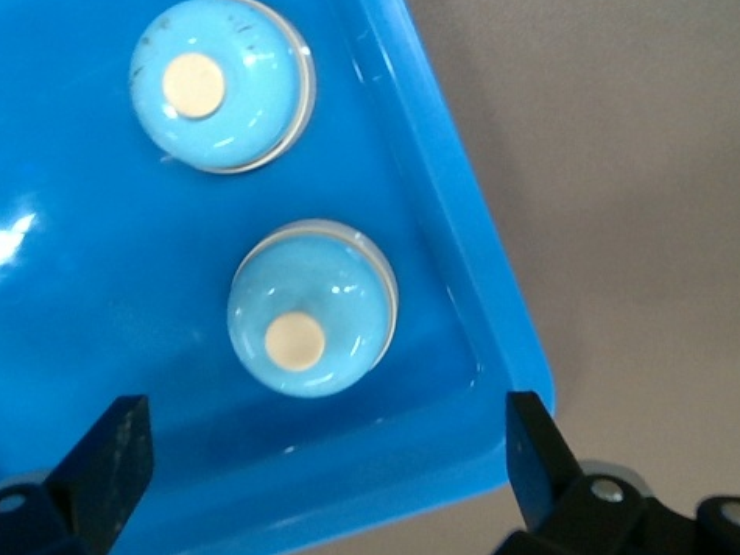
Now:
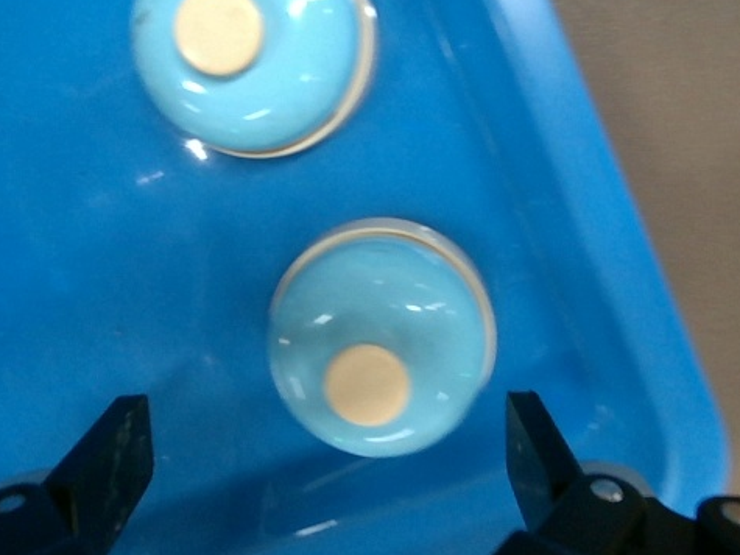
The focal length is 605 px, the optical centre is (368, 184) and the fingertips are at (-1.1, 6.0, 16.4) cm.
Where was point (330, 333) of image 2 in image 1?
[270, 305]
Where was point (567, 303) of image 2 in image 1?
[452, 286]
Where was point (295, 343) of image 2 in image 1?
[246, 313]
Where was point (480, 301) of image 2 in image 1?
[387, 282]
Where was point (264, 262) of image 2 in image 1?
[227, 252]
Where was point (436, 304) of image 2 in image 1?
[347, 283]
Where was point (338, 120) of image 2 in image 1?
[284, 145]
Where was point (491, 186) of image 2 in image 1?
[397, 195]
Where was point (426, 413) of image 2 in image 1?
[340, 363]
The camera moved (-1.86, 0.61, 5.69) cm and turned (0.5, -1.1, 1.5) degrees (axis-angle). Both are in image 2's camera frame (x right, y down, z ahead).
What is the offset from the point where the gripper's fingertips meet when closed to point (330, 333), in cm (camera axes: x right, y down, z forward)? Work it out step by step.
Match in image 1: (270, 305)
Lens distortion: small
Without the rotation = (270, 305) rotated by (-0.5, 1.1, -1.5) degrees = (285, 313)
Parallax in x = 285 - 330 = -45 px
Pixels from centre = 285 - 368 = -83 px
Depth = (focal length * move right - pixels from centre * move ahead) / parallax = (605 * (-1.86) - (-83) * 5.69) / (-45) = (-1125.3 - (-472.27)) / (-45) = -653.03 / (-45) = 14.5 cm
Right of the camera = (x - centre x) * depth / focal length = (330 - 368) * 14.5 / 605 = -0.9 cm
Down from the camera = (y - centre y) * depth / focal length = (333 - 184) * 14.5 / 605 = 3.6 cm
From the fingertips = (right, down, depth) - fingertips = (-0.9, 3.6, 14.5) - (-1.1, 6.0, 16.4) = (0.2, -2.4, -1.9) cm
If I closed now, would that point be between the fingertips? no
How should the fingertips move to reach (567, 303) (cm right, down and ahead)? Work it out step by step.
Match in image 1: (452, 286)
Lens distortion: small
Without the rotation = (452, 286) rotated by (-0.5, 1.1, -1.5) degrees = (467, 289)
Parallax in x = 467 - 567 = -100 px
Pixels from centre = 467 - 368 = 99 px
Depth = (focal length * move right - pixels from centre * move ahead) / parallax = (605 * (-1.86) - 99 * 5.69) / (-100) = (-1125.3 - 563.31) / (-100) = -1688.61 / (-100) = 16.9 cm
Right of the camera = (x - centre x) * depth / focal length = (567 - 368) * 16.9 / 605 = 5.6 cm
Down from the camera = (y - centre y) * depth / focal length = (303 - 184) * 16.9 / 605 = 3.3 cm
From the fingertips = (right, down, depth) - fingertips = (5.6, 3.3, 16.9) - (-1.1, 6.0, 16.4) = (6.7, -2.7, 0.5) cm
If I closed now, would that point be between the fingertips? no
